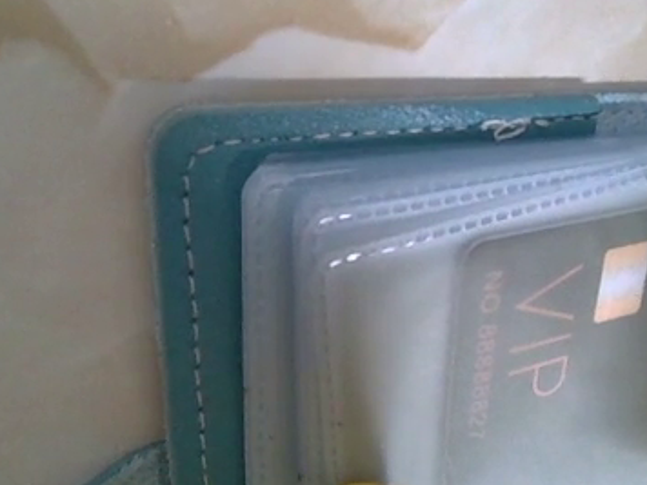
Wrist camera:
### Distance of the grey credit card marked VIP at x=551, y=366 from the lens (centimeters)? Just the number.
9.5

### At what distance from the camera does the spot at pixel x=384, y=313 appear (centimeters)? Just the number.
8.1

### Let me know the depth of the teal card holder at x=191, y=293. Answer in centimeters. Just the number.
8.2

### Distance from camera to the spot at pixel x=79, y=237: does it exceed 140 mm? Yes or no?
no

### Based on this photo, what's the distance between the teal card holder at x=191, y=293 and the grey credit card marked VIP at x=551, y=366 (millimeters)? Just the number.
49

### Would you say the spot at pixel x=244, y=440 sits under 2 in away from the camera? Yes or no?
no

